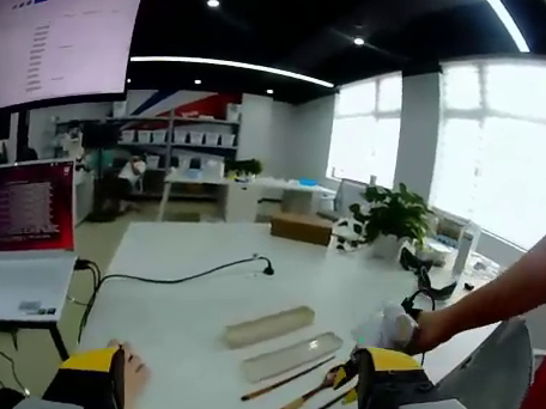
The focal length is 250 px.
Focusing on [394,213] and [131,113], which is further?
[131,113]

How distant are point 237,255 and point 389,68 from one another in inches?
149.87

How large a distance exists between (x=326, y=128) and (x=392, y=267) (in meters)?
4.57

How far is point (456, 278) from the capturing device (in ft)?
3.23

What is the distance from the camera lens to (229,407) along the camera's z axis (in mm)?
308

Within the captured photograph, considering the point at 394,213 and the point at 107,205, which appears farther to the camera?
the point at 107,205

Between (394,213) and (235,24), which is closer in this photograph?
(394,213)

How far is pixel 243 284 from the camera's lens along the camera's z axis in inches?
29.05

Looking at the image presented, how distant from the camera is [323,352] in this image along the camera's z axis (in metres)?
0.47

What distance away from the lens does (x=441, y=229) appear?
1.82m

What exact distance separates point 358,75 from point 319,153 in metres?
1.94

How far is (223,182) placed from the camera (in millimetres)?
3285

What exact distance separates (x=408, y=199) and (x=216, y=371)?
1.08 m

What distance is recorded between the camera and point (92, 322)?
1.386 ft

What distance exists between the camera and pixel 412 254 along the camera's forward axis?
3.540 ft

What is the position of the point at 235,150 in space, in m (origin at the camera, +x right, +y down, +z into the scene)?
(-0.878, -1.307, 5.907)

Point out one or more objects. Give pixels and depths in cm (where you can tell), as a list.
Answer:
- table (188,293): 63.2 cm
- case tray (292,355): 45.4 cm
- laptop (18,233)

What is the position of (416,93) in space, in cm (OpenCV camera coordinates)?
(192.6, -153.4, 278.1)
